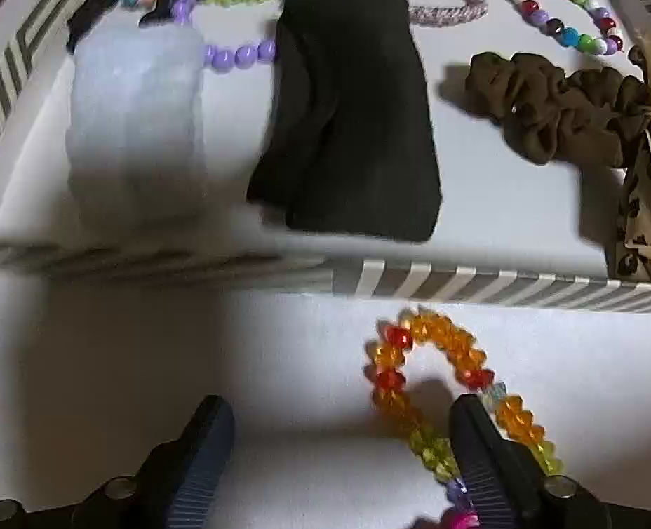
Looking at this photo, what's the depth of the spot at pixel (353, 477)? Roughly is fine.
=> 5 inches
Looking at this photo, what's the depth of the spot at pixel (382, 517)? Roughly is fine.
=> 4 inches
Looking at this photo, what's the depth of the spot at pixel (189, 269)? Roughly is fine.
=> 4 inches
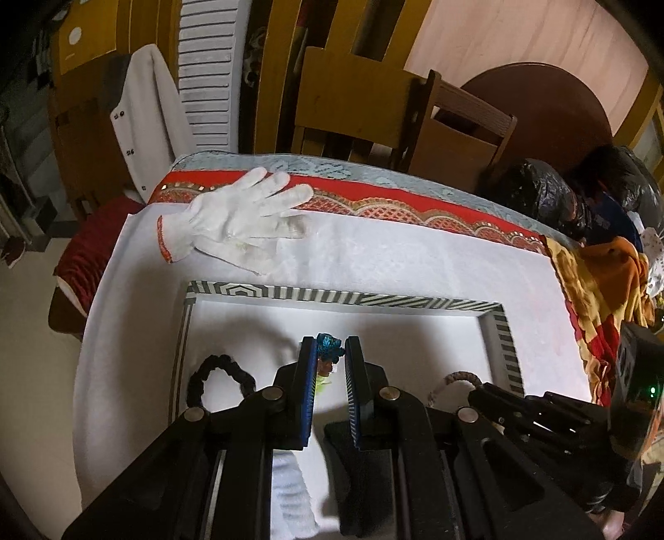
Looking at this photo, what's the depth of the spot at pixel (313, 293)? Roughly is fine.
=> 8 inches
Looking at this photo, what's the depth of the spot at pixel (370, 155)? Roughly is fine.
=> 34 inches
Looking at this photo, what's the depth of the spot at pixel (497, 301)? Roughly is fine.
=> 12 inches
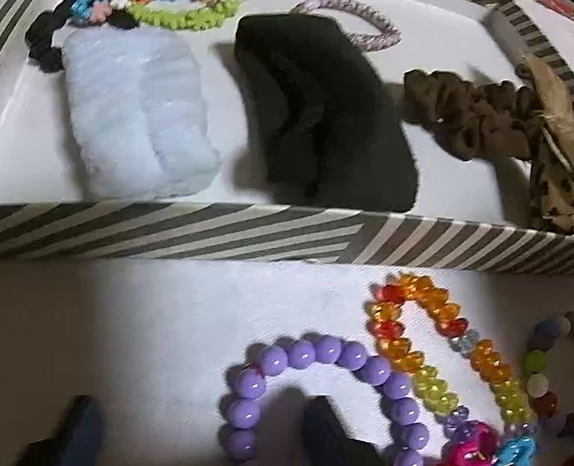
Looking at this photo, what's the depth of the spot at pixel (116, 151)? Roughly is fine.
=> 5 inches
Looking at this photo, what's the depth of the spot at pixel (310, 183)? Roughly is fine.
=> 5 inches
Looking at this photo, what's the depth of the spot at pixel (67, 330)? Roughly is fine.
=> 5 inches
